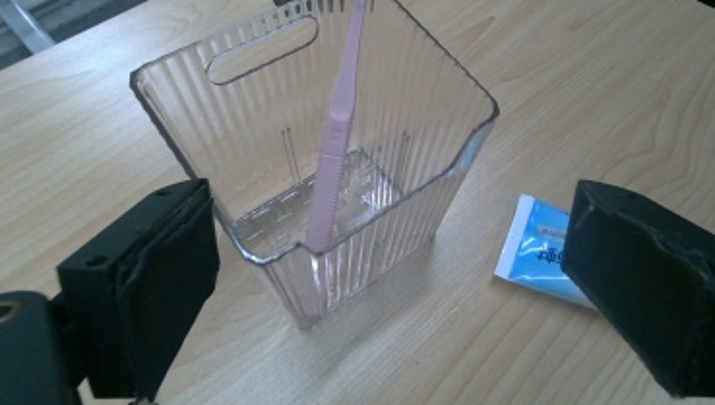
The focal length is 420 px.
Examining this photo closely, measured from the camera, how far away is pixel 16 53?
1.187 meters

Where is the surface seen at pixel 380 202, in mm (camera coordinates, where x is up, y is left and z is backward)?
(0, -14, -259)

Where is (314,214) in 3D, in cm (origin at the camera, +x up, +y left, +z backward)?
(-0.6, 2.0, -20.2)

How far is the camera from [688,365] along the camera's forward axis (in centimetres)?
6.7

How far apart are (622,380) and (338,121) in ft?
0.633

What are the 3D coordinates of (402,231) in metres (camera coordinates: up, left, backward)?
(-0.013, -0.020, -0.192)

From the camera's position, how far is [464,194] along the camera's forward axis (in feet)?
0.865

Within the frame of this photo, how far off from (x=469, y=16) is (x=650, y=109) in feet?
0.513

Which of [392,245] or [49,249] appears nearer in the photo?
[392,245]

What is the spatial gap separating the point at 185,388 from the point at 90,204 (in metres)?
0.131

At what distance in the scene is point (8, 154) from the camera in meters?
0.278

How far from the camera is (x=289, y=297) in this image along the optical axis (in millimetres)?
163

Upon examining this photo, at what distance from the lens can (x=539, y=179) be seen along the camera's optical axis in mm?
270

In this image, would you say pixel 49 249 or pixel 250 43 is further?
pixel 49 249

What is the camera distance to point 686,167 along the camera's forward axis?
0.903 feet

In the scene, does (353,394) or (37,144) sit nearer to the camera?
(353,394)

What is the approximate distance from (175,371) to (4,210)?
15.4cm

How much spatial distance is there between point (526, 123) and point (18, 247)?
1.079 feet

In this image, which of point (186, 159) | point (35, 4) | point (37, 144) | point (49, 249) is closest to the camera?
point (186, 159)

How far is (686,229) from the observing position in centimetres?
7.4

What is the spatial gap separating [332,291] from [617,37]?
32.1 cm

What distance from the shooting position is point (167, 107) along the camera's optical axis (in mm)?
169

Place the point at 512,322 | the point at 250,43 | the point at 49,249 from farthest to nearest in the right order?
1. the point at 49,249
2. the point at 512,322
3. the point at 250,43
